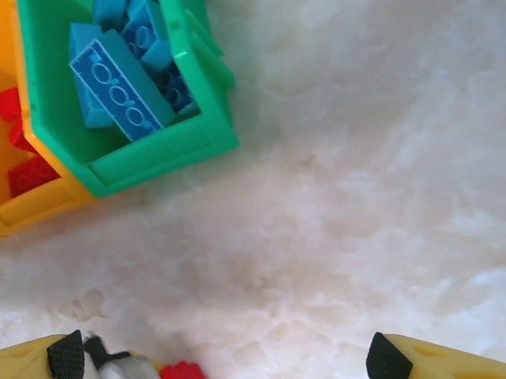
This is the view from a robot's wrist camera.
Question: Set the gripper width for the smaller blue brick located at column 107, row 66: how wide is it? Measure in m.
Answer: About 0.035m

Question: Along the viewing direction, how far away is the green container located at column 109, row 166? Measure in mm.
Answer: About 247mm

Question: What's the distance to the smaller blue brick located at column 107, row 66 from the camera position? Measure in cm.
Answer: About 21.4cm

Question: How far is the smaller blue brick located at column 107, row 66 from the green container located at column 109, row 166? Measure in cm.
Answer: About 6.5cm

